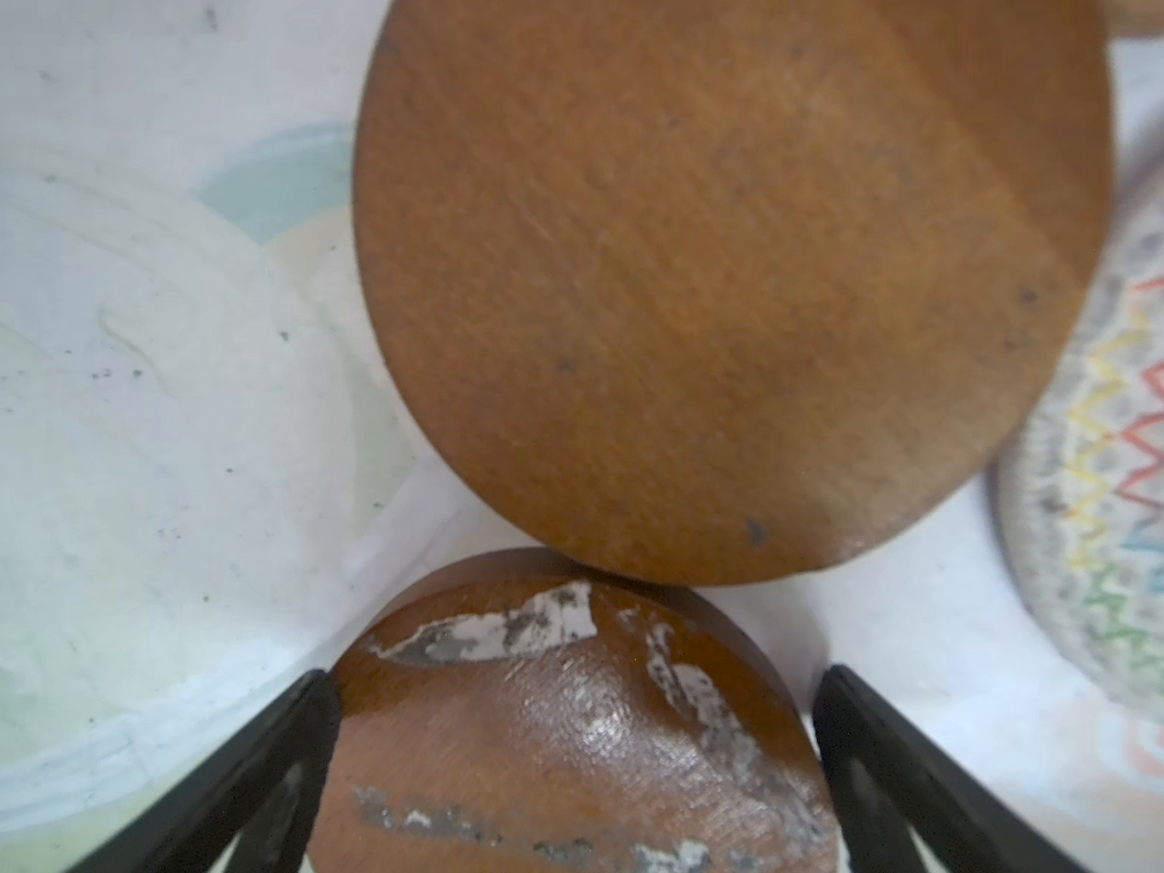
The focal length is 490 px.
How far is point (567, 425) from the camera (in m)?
0.081
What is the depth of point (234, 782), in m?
0.068
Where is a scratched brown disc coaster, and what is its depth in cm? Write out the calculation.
Pixel: (562, 740)
Opposite edges: (341, 711), (794, 711)
Size in the image = 794 - 341 = 453 px
Physical size ~ 8.5 cm
Distance = focal length * physical size / size in the image = 490 * 8.5 / 453 = 9.2 cm
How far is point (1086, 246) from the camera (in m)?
0.068
